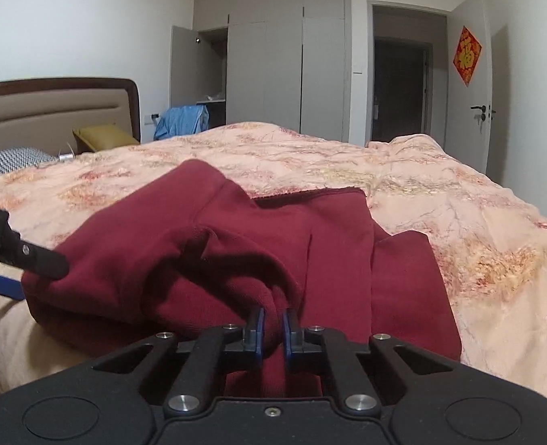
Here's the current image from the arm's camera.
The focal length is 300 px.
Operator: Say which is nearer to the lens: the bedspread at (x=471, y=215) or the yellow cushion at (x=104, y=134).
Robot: The bedspread.
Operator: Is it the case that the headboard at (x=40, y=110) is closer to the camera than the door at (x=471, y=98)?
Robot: Yes.
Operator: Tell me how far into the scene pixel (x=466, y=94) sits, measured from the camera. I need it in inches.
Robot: About 79.7 inches.
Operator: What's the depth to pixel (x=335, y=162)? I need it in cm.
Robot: About 79.9 centimetres.
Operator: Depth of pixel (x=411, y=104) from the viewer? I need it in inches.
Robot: About 150.7 inches.
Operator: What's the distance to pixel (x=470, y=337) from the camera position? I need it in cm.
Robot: About 17.3 centimetres.
